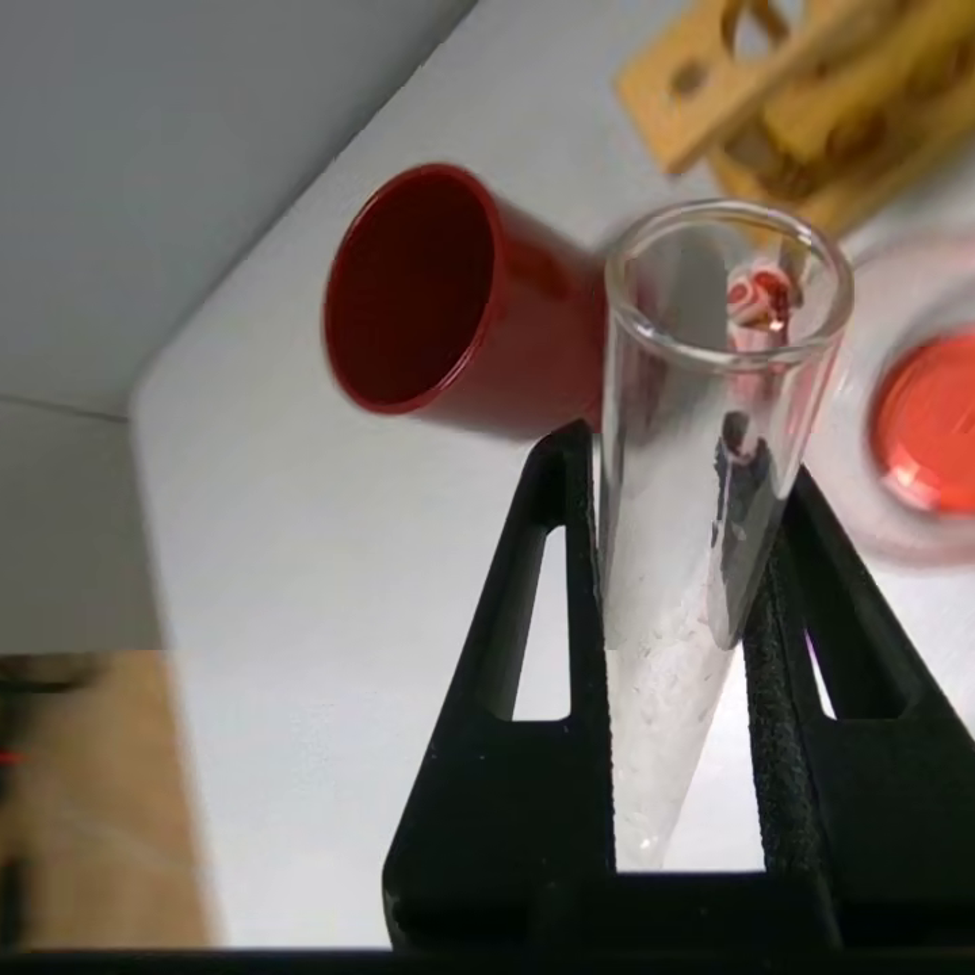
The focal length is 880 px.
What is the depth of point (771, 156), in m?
0.266
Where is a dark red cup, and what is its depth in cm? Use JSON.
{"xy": [513, 320], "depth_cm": 26.3}
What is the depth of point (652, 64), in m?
0.231
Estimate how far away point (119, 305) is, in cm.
50.7
